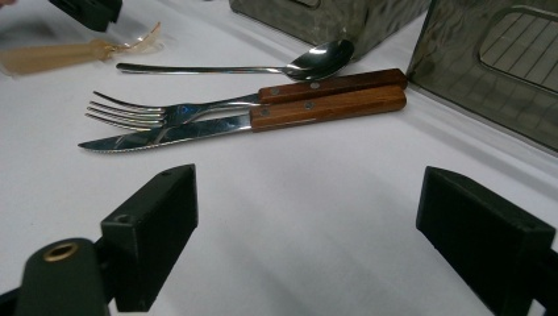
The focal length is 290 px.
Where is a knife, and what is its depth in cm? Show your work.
Pixel: (382, 99)
Endpoints: (81, 146), (404, 96)
Apparent span = √((404 − 81)² + (146 − 96)²) = 327 px
Physical span ≈ 20.1 cm
Depth = focal length × physical span / apparent span = 290 × 20.1 / 327 = 17.8 cm
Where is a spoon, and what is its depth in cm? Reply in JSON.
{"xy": [327, 58], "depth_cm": 19.5}
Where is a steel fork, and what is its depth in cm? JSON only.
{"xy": [132, 116], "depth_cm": 19.1}
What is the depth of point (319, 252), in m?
0.129
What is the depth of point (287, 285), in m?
0.121
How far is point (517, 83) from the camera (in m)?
0.148
